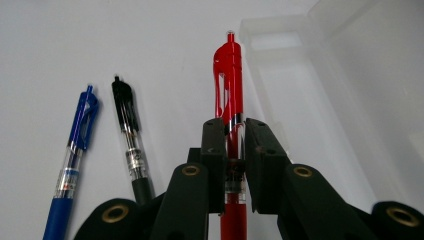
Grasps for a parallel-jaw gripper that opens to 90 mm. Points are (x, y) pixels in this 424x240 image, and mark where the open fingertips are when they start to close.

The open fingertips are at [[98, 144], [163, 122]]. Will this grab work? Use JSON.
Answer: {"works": true}

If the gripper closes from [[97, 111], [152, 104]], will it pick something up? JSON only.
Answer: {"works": false, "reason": "blocked"}

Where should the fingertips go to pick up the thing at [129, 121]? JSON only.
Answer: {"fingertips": [[108, 138], [153, 126]]}

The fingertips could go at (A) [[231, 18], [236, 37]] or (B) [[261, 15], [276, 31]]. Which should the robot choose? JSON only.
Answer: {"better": "B", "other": "slips"}

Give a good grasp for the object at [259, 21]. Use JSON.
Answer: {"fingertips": [[257, 15], [272, 33]]}

